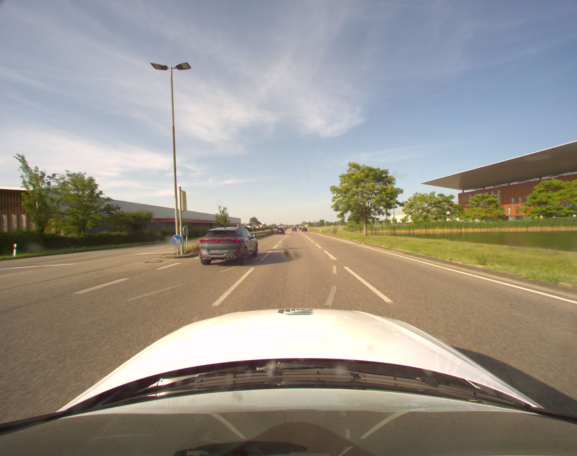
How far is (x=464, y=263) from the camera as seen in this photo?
812 cm

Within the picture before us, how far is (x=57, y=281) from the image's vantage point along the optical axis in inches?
250

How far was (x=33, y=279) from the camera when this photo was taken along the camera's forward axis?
271 inches

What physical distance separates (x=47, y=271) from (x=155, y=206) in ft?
194

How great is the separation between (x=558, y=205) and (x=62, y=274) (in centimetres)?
7692

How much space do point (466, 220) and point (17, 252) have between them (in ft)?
285

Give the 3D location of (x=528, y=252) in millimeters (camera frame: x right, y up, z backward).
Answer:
(14075, -1495, -12876)

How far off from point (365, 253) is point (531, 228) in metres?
58.3

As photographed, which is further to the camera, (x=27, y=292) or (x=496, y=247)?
(x=496, y=247)

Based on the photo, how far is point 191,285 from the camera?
5.81 m

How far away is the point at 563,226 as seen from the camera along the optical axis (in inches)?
1704

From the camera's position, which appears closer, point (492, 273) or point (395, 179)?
point (492, 273)

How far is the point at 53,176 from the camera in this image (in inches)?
1049

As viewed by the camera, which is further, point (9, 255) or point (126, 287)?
point (9, 255)

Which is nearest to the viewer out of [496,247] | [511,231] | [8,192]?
[496,247]

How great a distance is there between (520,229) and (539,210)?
7.61 metres

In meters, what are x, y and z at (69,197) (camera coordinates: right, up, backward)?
(-30.94, 4.03, -29.98)

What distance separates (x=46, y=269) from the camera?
9.33 meters

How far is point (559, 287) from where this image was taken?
16.2ft

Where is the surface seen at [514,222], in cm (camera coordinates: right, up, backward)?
(4875, 85, -4741)

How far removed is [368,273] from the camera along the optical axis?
7.11 meters

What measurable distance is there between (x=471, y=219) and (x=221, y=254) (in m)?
70.4

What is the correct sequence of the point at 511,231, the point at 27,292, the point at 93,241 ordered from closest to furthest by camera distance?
the point at 27,292 < the point at 93,241 < the point at 511,231
